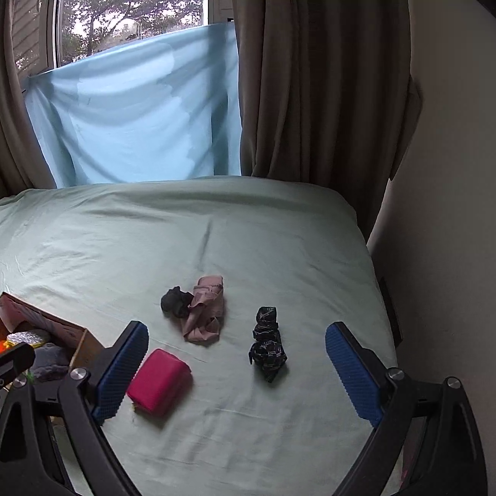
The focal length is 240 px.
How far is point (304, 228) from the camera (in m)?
0.543
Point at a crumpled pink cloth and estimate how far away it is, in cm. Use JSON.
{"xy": [206, 311], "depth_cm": 37.1}
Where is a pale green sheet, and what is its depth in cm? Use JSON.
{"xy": [120, 243], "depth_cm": 52.9}
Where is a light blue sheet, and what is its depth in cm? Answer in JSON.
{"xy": [142, 113], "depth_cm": 74.2}
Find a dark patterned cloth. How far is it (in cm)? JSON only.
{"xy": [266, 348], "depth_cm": 31.6}
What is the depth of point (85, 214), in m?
0.627
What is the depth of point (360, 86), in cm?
46.9
